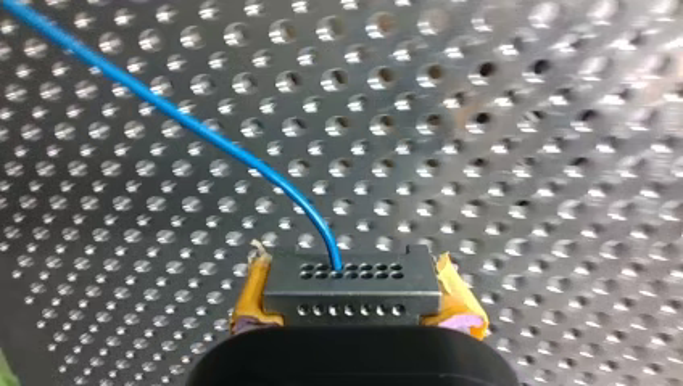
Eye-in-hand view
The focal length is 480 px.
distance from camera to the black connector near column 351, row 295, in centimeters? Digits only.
11.9
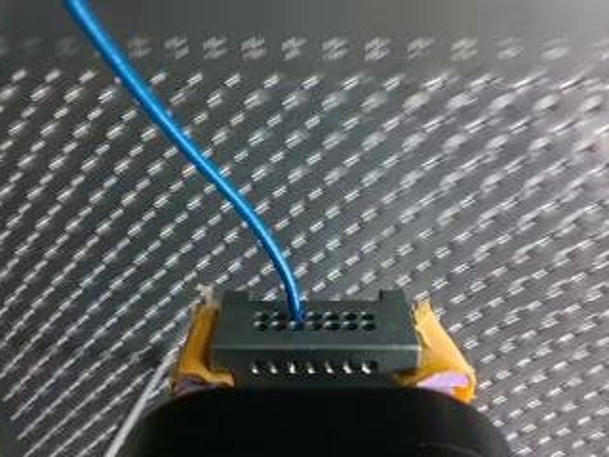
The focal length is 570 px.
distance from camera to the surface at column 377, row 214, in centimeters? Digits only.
31.1
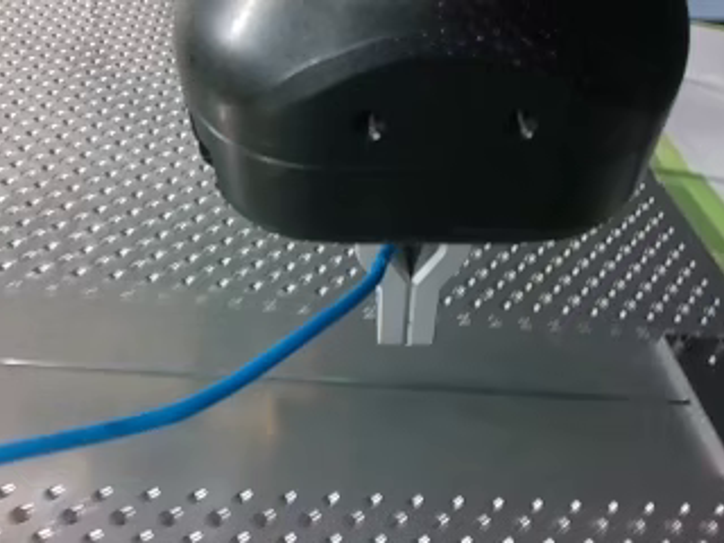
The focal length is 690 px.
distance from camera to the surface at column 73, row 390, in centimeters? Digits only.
33.2
